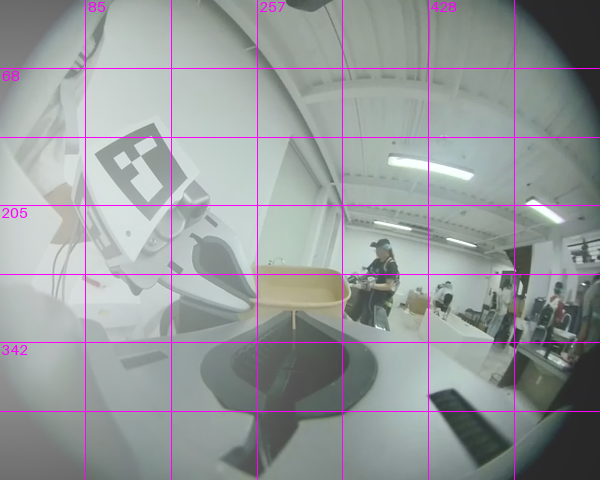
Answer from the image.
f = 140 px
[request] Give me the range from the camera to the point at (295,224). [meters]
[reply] Approx. 2.27 metres.
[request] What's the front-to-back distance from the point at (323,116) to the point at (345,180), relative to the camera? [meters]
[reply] Approx. 1.20 metres.
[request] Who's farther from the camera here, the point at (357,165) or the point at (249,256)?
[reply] The point at (357,165).
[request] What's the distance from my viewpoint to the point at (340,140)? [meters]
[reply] Approx. 1.75 metres.
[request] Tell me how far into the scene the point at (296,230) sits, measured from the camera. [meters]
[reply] Approx. 2.33 metres.
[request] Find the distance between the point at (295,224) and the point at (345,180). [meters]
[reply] Approx. 1.39 metres.
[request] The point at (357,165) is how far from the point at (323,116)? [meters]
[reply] Approx. 1.10 metres.
